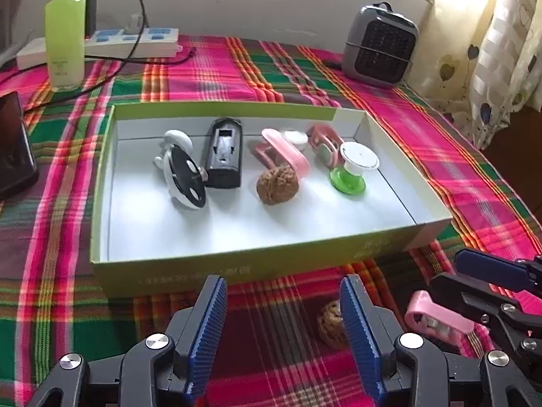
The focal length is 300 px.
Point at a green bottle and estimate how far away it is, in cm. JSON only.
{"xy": [65, 11], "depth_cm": 20.4}
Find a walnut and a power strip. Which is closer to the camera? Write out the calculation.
Walnut: at (278, 184), depth ≈ 20.5 cm
Power strip: at (158, 42), depth ≈ 35.0 cm
Depths: 20.5 < 35.0
Closer to the camera: walnut
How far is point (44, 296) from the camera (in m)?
0.129
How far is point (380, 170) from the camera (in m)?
0.285
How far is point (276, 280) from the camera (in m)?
0.179
